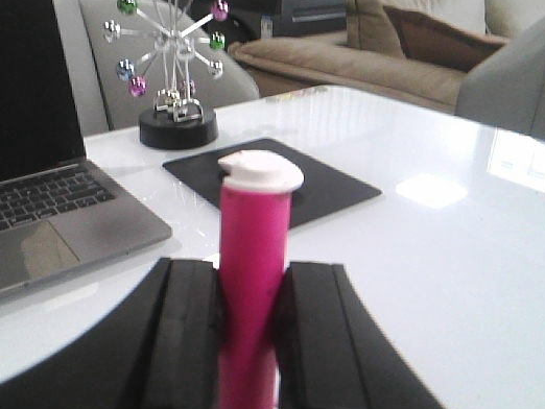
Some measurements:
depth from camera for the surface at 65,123 Its depth is about 56.8 cm.
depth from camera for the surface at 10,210 Its depth is about 47.9 cm.
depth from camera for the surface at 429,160 Its depth is about 63.1 cm.
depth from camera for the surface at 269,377 Its depth is about 11.6 cm.
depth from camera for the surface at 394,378 Its depth is about 8.0 cm.
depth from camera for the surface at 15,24 Its depth is about 51.2 cm.
